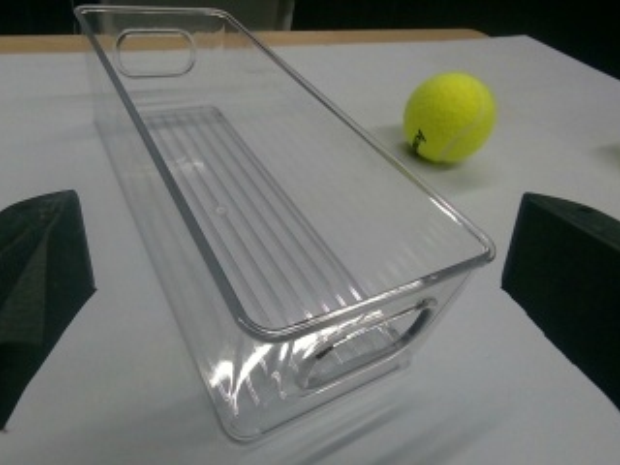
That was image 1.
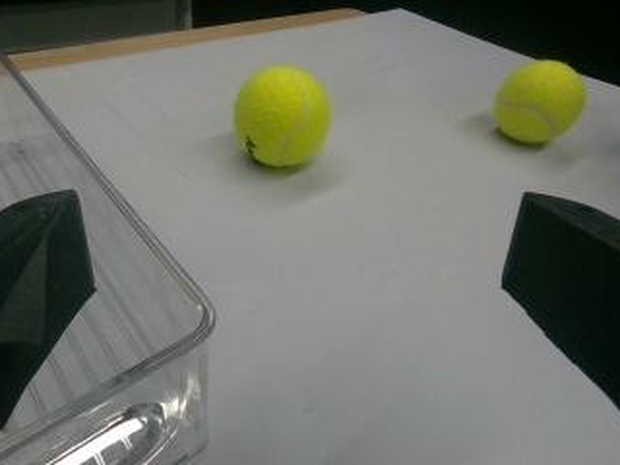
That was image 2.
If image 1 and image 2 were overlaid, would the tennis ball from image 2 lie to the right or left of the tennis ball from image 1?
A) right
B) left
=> B)
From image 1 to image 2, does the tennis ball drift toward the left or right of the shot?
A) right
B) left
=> B)
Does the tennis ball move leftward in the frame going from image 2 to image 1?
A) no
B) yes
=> A)
